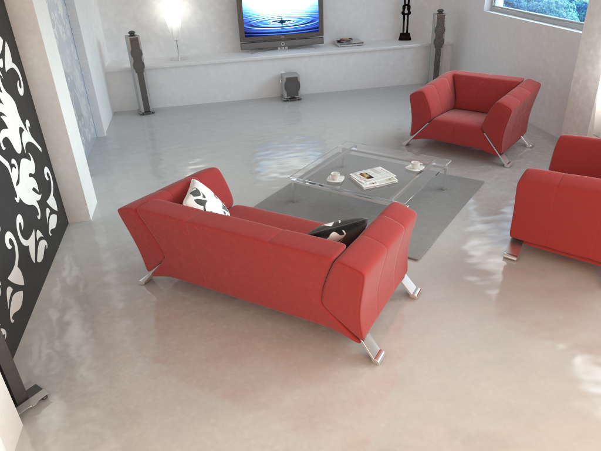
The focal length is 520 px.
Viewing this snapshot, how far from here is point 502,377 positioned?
296 cm

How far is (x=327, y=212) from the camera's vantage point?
4785 mm

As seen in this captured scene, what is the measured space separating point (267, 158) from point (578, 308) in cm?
366

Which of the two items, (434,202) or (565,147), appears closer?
(565,147)

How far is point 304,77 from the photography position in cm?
836

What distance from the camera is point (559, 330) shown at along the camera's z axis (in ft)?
10.8

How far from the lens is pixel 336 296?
2929mm

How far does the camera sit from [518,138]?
19.3 ft

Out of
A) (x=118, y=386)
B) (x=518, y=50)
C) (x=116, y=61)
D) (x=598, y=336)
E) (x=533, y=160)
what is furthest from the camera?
(x=116, y=61)

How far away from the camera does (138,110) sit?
26.0 feet

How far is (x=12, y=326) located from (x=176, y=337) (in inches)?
40.8

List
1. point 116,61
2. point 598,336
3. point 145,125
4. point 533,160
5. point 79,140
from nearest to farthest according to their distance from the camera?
point 598,336 < point 79,140 < point 533,160 < point 145,125 < point 116,61

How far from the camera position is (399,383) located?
2.95m

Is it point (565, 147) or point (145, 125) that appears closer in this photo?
point (565, 147)

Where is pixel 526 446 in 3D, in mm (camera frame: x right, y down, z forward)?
(1110, 1084, 2560)

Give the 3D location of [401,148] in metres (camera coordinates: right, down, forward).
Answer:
(1.19, -0.92, 6.17)

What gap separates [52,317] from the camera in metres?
3.60

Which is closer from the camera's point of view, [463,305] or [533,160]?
[463,305]

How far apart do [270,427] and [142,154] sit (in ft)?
14.6

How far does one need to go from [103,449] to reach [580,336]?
9.29ft

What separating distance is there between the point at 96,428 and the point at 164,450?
421 mm

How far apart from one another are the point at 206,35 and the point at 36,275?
223 inches

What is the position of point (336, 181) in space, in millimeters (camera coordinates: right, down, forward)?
(323, -391, 4652)
